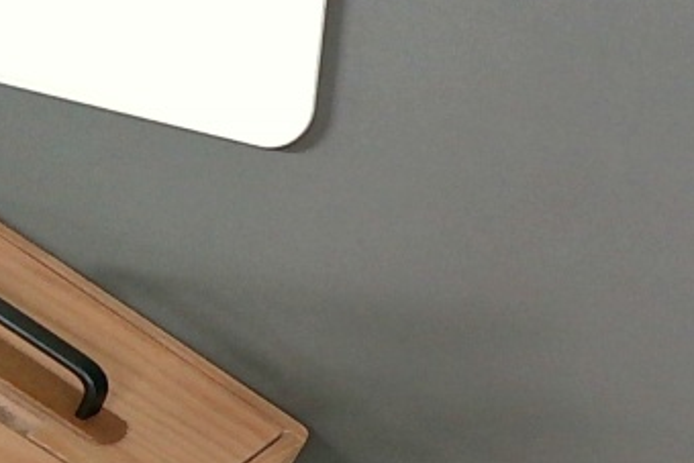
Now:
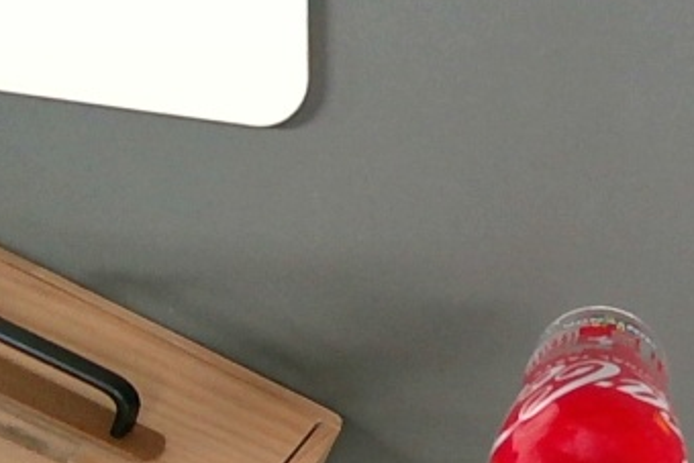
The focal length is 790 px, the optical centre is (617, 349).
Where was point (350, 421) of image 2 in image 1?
[316, 435]
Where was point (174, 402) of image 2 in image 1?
[145, 394]
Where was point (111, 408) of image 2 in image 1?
[80, 391]
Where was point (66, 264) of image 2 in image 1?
[74, 256]
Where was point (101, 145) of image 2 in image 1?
[120, 151]
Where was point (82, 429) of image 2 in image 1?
[50, 407]
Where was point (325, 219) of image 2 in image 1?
[315, 240]
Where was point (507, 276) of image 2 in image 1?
[479, 312]
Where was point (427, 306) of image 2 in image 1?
[401, 333]
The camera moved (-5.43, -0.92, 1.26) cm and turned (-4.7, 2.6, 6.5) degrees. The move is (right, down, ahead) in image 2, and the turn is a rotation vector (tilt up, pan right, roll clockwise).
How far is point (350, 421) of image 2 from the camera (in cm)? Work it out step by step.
Same point in image 1: (316, 435)
Lens distortion: small
With the camera's turn undone = (316, 435) rotated by (4.7, -2.6, -6.5) degrees = (285, 407)
Parallax in x = 285 − 350 = -65 px
Pixels from centre = 285 − 617 = -332 px
Depth = (focal length × move right − pixels from centre × move ahead) ÷ parallax = (790 × (-5.43) − (-332) × 1.26) ÷ (-65) = (-4289.7 − (-418.32)) ÷ (-65) = -3871.38 ÷ (-65) = 59.6 cm
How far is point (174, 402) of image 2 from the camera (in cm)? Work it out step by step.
Same point in image 1: (145, 394)
Lens distortion: small
With the camera's turn undone = (145, 394) rotated by (4.7, -2.6, -6.5) degrees = (102, 386)
Parallax in x = 102 − 174 = -72 px
Pixels from centre = 102 − 617 = -515 px
Depth = (focal length × move right − pixels from centre × move ahead) ÷ parallax = (790 × (-5.43) − (-515) × 1.26) ÷ (-72) = (-4289.7 − (-648.9)) ÷ (-72) = -3640.8 ÷ (-72) = 50.6 cm
